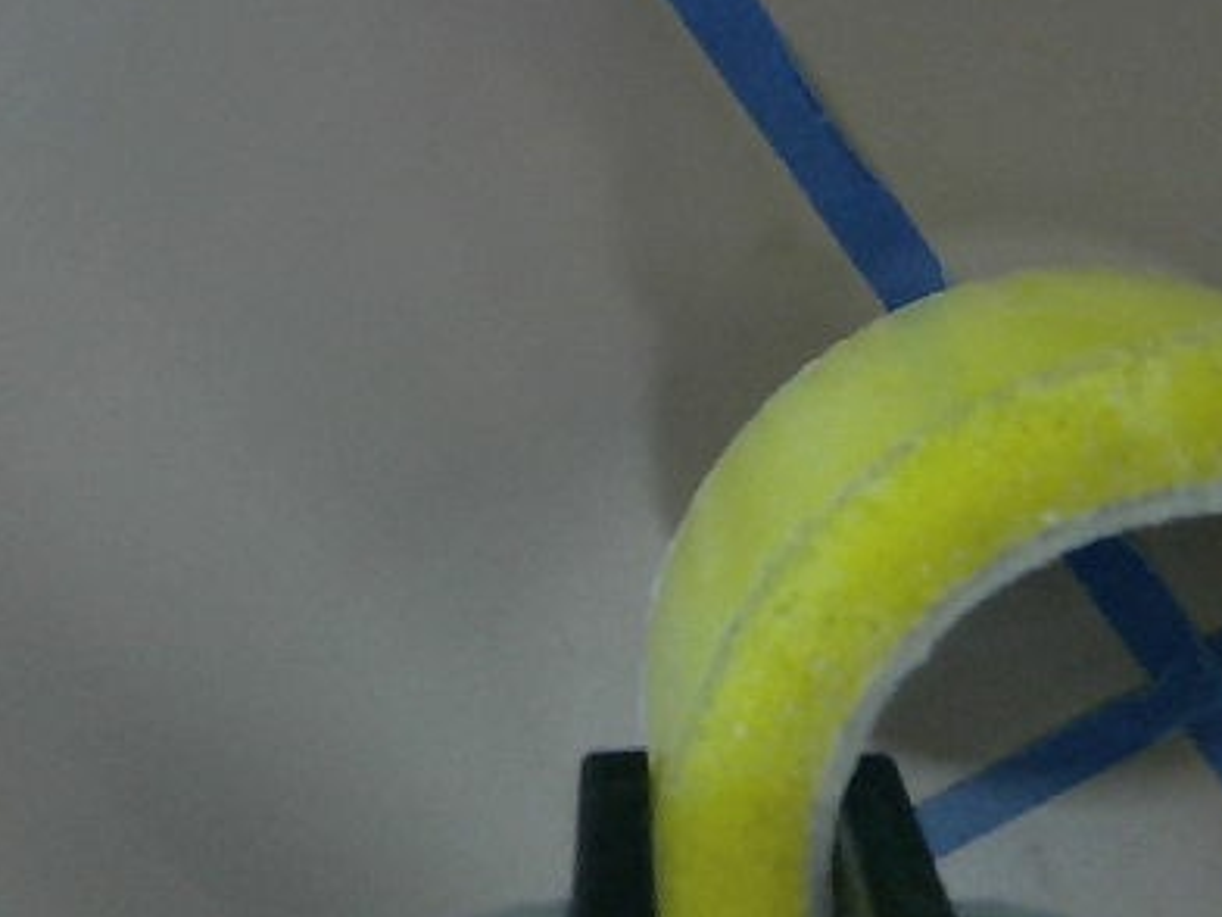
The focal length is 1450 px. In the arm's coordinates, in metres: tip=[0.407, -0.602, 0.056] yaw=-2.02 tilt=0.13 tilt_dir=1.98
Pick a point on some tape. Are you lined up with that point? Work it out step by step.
Tape: pixel (1030, 416)
Going straight down, the gripper lands at: (736, 843)
Gap right in the image ≈ 0.026 m
Gap up in the image ≈ 0.056 m
Image right, in the arm's axes = (cos(yaw), sin(yaw)) = (cos(-2.02), sin(-2.02)) = (-0.434, -0.901)
Image up, in the arm's axes = (-sin(yaw), cos(yaw)) = (0.901, -0.434)
Move = gap right × image right + gap up × image up = 0.026 × (-0.434, -0.901) + 0.056 × (0.901, -0.434) = (0.039, -0.048) m
New position = tip + move = (0.407, -0.602) + (0.039, -0.048) = (0.446, -0.650) m
Length of the move = √(0.039² + (-0.048)²) = 0.062 m
Lined up (within 0.02 m)? 0.062 ≥ 0.02, so no
